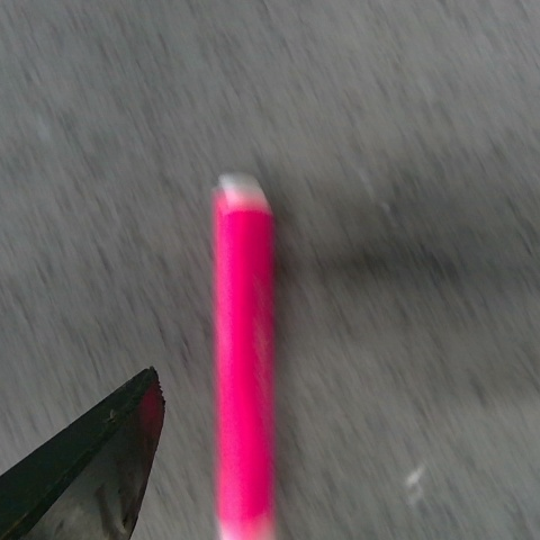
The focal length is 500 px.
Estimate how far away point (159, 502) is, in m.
0.16
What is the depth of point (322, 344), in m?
0.16
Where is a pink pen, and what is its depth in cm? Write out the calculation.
Pixel: (243, 214)
Opposite edges: (218, 357), (273, 356)
Apparent span = √((273 − 218)² + (357 − 356)²) = 55 px
Actual span ≈ 1.7 cm
Distance = focal length × actual span ÷ apparent span = 500 × 1.7 ÷ 55 = 15.5 cm
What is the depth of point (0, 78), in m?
0.17
